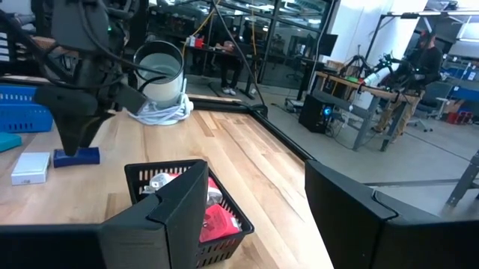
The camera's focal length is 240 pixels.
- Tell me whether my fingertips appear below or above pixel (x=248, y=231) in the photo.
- In the photo, the fingertips are above pixel (x=248, y=231).
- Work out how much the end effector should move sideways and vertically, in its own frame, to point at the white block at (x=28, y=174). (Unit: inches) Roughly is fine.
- It's 11 inches to the left and 4 inches down.
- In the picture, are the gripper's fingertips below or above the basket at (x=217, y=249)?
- In the picture, the gripper's fingertips are above the basket at (x=217, y=249).
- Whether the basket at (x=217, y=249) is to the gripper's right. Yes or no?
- No
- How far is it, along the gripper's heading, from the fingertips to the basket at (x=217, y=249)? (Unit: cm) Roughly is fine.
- The basket at (x=217, y=249): 10 centimetres.
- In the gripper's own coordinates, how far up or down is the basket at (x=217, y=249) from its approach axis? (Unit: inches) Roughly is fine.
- The up/down offset of the basket at (x=217, y=249) from the tool axis, in the gripper's own frame, is 6 inches down.
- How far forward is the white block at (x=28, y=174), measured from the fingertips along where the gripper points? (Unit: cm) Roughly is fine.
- 19 centimetres more.
